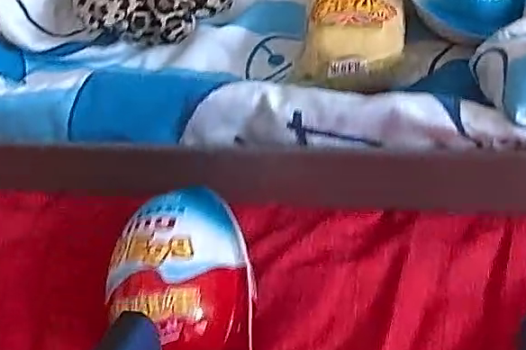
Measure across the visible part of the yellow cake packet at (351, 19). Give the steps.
Real span ≈ 4.0 cm
Edge pixels: (308, 11), (406, 30)
Span in the image = √((406 − 308)² + (30 − 11)²) = 100 px
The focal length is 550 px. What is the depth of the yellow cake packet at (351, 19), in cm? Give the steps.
Depth = focal length × real span ÷ span in the image = 550 × 4.0 ÷ 100 = 22.0 cm
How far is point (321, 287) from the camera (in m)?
0.18
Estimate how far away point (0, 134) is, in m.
0.19
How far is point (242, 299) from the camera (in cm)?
15.6
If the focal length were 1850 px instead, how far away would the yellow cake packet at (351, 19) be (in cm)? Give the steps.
Depth = focal length × real span ÷ span in the image = 1850 × 4.0 ÷ 100 = 74.0 cm
